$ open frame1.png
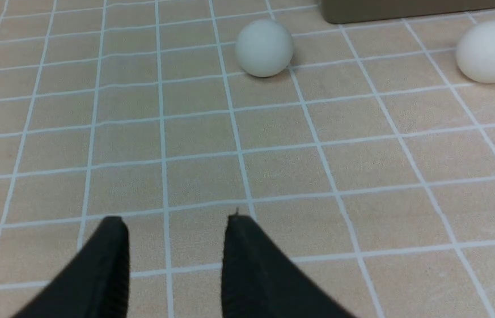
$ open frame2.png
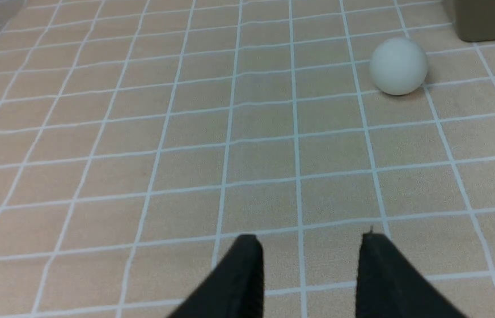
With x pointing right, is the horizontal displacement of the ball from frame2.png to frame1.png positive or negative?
Negative.
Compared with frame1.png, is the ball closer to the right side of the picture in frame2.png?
Yes.
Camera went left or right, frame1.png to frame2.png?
Left.
